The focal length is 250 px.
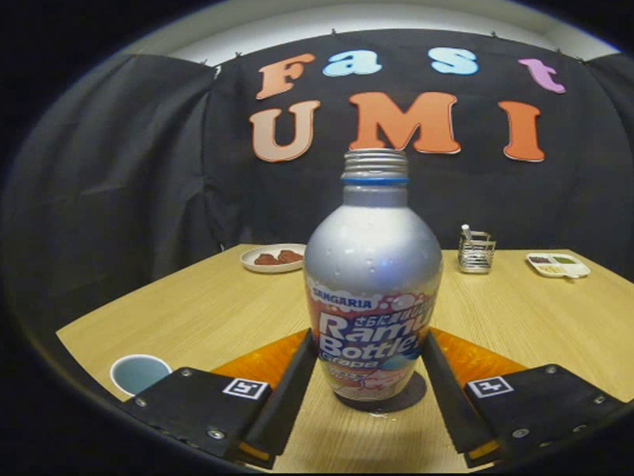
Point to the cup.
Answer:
(139, 372)

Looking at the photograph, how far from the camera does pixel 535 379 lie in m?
0.052

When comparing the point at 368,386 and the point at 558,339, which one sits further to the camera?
the point at 558,339

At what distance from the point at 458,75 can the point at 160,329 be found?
1.092m

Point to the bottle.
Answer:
(372,296)

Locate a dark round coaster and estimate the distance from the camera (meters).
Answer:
[407,399], 0.182 meters

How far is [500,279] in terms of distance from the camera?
428mm

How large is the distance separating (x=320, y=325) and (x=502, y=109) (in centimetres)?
87.7

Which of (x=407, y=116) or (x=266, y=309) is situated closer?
(x=266, y=309)

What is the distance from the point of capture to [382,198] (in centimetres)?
10.0

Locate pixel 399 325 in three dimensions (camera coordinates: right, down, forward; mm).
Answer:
(35, 45, 101)

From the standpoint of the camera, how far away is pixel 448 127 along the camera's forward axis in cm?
63.5

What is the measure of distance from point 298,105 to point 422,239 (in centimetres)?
93.5

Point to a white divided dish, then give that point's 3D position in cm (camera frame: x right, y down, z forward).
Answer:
(556, 265), at (56.1, 7.8, 39.1)

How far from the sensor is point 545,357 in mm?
174

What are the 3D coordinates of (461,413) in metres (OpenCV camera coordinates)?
(0.046, 0.072, 0.056)

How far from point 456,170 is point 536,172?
28.0cm

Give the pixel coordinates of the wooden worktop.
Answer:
(581,320)

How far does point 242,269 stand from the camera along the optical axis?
658mm

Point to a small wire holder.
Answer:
[476,250]

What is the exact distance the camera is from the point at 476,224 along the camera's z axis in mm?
675

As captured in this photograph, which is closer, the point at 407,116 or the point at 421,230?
the point at 421,230

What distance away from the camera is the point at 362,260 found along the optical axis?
9.5 centimetres
